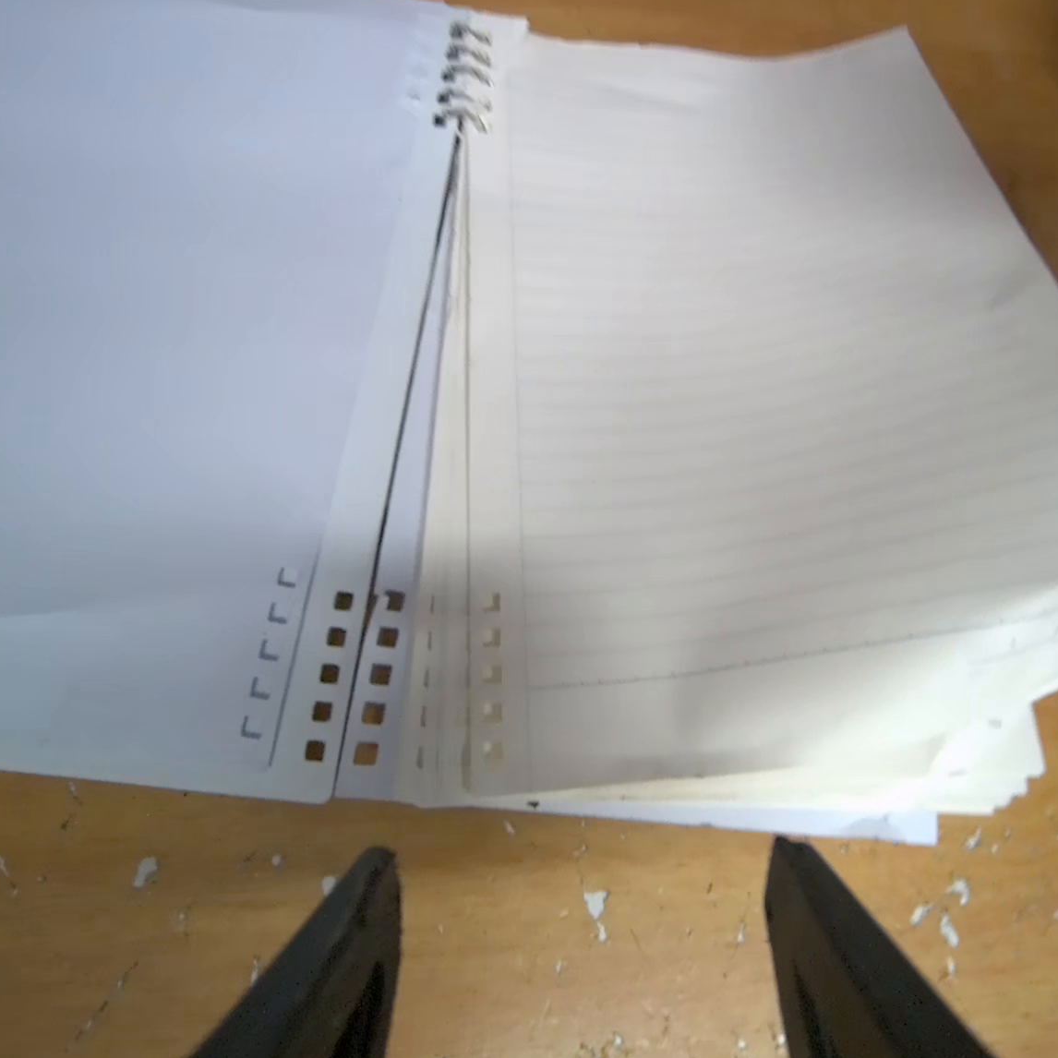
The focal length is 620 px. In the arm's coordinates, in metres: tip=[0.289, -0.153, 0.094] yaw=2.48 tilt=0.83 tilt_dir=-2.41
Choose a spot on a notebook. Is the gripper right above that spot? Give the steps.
Notebook: pixel (353, 393)
Spot straight below the gripper: (514, 818)
Error right in the picture ≈ -0.055 m
Error up in the picture ≈ 0.118 m
Picture right, in the arm's axes = (cos(yaw), sin(yaw)) = (cos(2.48), sin(2.48)) = (-0.789, 0.614)
Picture up, in the arm's axes = (-sin(yaw), cos(yaw)) = (-0.614, -0.789)
Move = error right * picture right + error up * picture up = -0.055 * (-0.789, 0.614) + 0.118 * (-0.614, -0.789) = (-0.029, -0.127) m
Goal = tip + move = (0.289, -0.153) + (-0.029, -0.127) = (0.260, -0.280) m
Length of the move = sqrt((-0.029)^2 + (-0.127)^2) = 0.130 m
Lined up (within 0.02 m)? 0.130 >= 0.02, so no
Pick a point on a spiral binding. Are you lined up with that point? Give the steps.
Spiral binding: pixel (463, 105)
Spot straight below the gripper: (514, 818)
Error right in the picture ≈ -0.027 m
Error up in the picture ≈ 0.236 m
Picture right, in the arm's axes = (cos(yaw), sin(yaw)) = (cos(2.48), sin(2.48)) = (-0.789, 0.614)
Picture up, in the arm's axes = (-sin(yaw), cos(yaw)) = (-0.614, -0.789)
Move = error right * picture right + error up * picture up = -0.027 * (-0.789, 0.614) + 0.236 * (-0.614, -0.789) = (-0.124, -0.203) m
Goal = tip + move = (0.289, -0.153) + (-0.124, -0.203) = (0.165, -0.356) m
Length of the move = sqrt((-0.124)^2 + (-0.203)^2) = 0.238 m
Lined up (within 0.02 m)? 0.238 >= 0.02, so no
